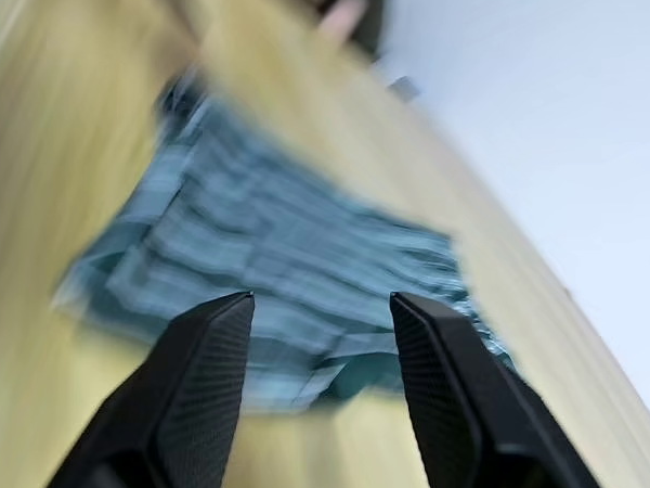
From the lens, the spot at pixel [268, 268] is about 0.21 m away.
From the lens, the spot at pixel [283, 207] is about 0.26 m away.
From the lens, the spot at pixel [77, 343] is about 0.13 m away.
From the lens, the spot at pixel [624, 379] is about 0.52 m away.
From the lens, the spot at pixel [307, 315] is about 0.20 m away.
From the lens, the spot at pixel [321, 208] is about 0.29 m away.
